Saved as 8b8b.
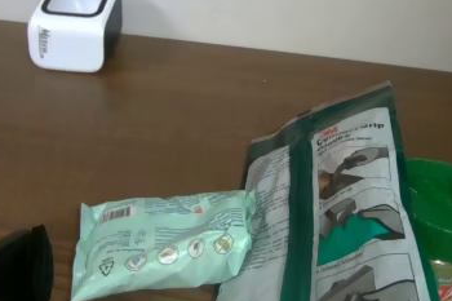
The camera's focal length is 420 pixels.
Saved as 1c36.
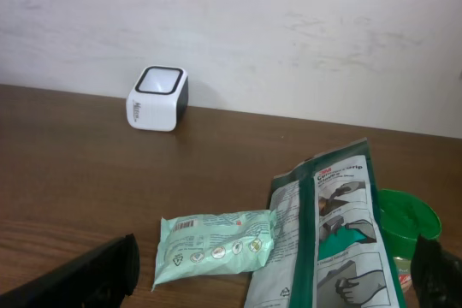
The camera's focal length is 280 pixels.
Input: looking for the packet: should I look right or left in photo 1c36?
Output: Right
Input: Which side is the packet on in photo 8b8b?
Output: Left
